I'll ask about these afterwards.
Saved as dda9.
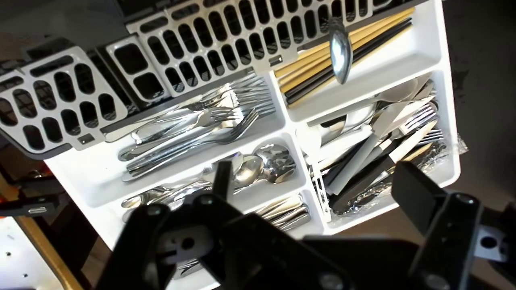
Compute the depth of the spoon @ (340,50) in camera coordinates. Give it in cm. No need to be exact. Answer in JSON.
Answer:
{"result_cm": 22}
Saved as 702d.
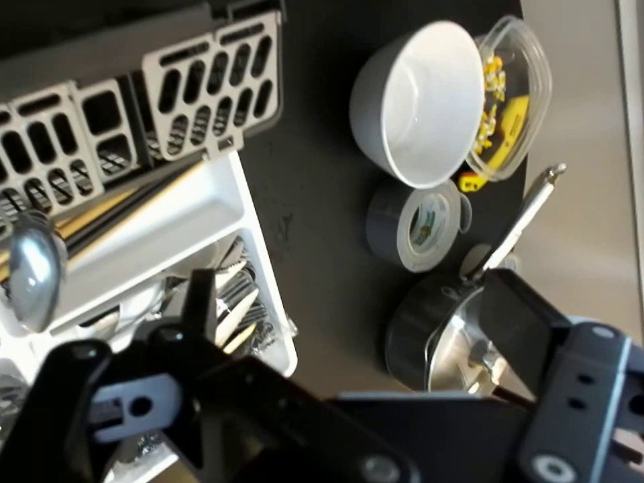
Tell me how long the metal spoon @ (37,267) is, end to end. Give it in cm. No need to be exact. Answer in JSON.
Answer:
{"result_cm": 6}
